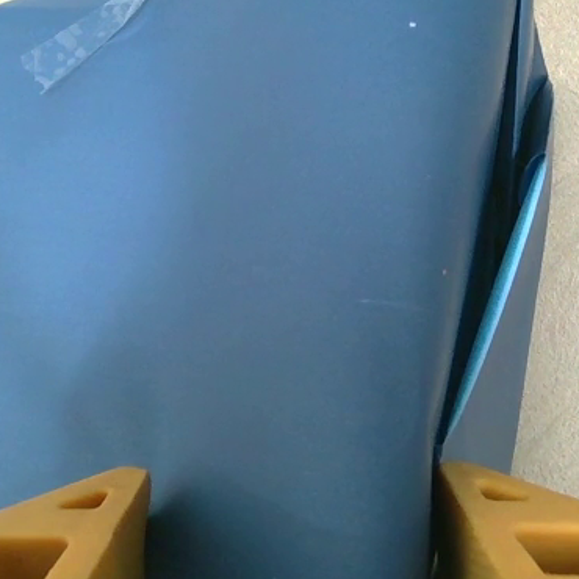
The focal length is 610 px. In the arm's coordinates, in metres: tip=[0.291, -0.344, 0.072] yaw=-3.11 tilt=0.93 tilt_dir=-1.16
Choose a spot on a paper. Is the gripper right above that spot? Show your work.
Paper: pixel (185, 213)
Where the gripper would land: (291, 494)
Error right in the picture ≈ -0.013 m
Error up in the picture ≈ 0.043 m
Picture right, in the arm's axes = (cos(yaw), sin(yaw)) = (cos(-3.11), sin(-3.11)) = (-1.000, -0.032)
Picture up, in the arm's axes = (-sin(yaw), cos(yaw)) = (0.032, -1.000)
Move = error right · picture right + error up · picture up = -0.013 · (-1.000, -0.032) + 0.043 · (0.032, -1.000) = (0.014, -0.043) m
Goal = tip + move = (0.291, -0.344) + (0.014, -0.043) = (0.305, -0.387) m
Length of the move = √(0.014² + (-0.043)²) = 0.045 m
Lined up (within 0.02 m)? 0.045 ≥ 0.02, so no
